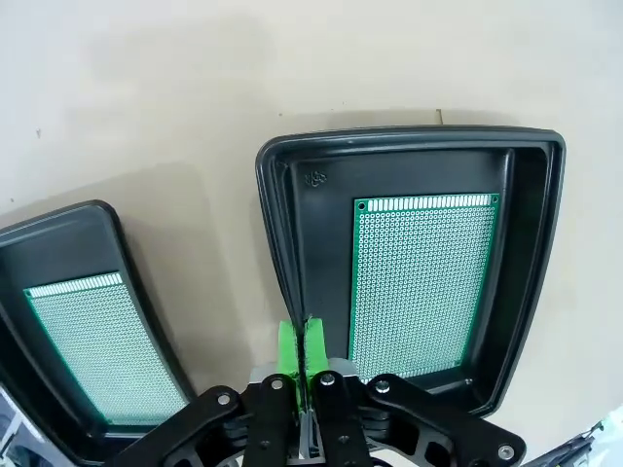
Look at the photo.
(1) Is the surface at (79, 243) nearer than 20 cm to the camera or not? (Y/N)
Solution: Y
(2) How far does the surface at (255, 48) lie from the point of view of this shot in centimeters? Just the number.
Solution: 12.6
(3) How far is the surface at (40, 143) from where the picture was taken in centimeters? Just the number.
Solution: 12.6
(4) Between the surface at (567, 351) and the surface at (89, 244), which is at greater depth?
Solution: surface at (567, 351)
(5) Find the distance between the surface at (31, 296) and the camera. [centimeters] Just the number.
Solution: 15.4
(6) Can you tell how far the surface at (428, 305) is from the camera in centimeters? Just the number.
Solution: 18.0
